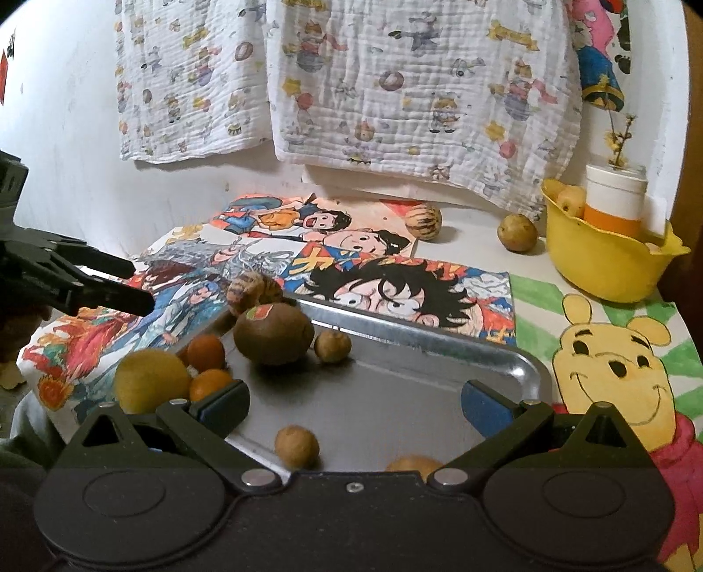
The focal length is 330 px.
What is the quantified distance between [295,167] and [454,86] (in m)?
0.313

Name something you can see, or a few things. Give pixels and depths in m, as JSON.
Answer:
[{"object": "kiwi", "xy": [273, 332], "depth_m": 0.237}, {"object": "metal tray", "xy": [439, 341], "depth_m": 0.267}]

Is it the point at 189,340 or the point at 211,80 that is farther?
the point at 211,80

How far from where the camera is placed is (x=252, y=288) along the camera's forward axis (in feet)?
0.948

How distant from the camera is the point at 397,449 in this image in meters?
0.197

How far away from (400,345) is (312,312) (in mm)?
92

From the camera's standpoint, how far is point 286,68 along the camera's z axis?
0.384 metres

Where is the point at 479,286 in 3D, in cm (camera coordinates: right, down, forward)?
(14.1, -1.9, 35.8)

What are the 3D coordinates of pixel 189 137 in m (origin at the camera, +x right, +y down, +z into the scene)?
(-0.350, -0.350, 0.566)

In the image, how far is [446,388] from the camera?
236 millimetres

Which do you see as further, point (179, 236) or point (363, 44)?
point (179, 236)

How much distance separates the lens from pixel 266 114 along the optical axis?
0.489m

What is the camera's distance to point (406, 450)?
19.6 cm

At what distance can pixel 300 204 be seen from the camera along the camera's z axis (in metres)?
0.566

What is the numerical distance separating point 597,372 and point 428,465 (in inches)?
8.33

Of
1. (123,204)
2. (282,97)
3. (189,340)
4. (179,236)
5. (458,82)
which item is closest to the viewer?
(189,340)

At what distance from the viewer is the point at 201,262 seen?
414 mm

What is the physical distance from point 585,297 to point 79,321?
0.638 metres
